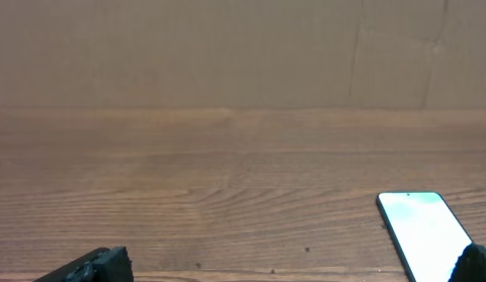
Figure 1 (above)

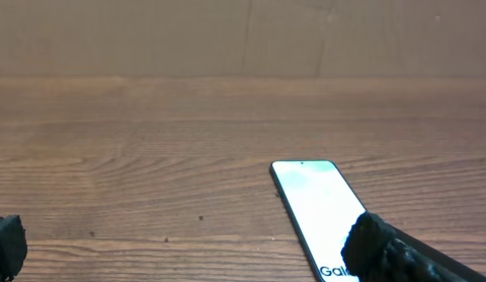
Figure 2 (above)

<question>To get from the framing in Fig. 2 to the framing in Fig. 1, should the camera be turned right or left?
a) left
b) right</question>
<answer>a</answer>
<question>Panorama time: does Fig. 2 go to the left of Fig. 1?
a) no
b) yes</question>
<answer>a</answer>
